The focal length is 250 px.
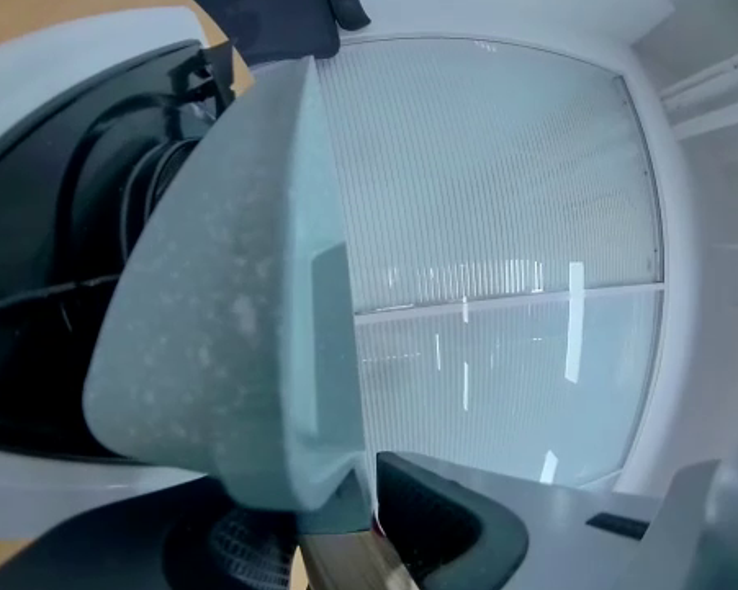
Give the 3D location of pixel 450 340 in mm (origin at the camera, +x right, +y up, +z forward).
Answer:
(284, -152, 832)

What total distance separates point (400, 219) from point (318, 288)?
2.220ft

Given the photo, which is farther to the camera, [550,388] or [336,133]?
[550,388]

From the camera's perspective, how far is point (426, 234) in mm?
795

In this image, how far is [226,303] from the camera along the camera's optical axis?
0.171ft

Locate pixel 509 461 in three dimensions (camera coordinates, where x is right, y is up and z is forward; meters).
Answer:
(0.652, -0.708, 0.883)

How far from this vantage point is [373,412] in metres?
0.851

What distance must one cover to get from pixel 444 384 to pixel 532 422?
463 mm

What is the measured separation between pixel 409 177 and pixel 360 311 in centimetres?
46.1

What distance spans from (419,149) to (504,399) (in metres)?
0.939

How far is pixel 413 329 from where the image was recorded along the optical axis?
0.826m

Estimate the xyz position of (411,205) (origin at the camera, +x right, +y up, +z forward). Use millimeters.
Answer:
(137, 287, 784)

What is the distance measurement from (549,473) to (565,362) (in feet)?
1.976

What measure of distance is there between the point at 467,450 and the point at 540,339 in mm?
529

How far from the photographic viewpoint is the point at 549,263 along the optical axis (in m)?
0.811

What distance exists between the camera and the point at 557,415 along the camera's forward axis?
86.6 centimetres

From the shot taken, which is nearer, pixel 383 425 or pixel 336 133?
pixel 336 133

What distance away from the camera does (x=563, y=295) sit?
0.824 m

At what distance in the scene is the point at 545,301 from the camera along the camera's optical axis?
0.824m

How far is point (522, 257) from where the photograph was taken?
2.651ft
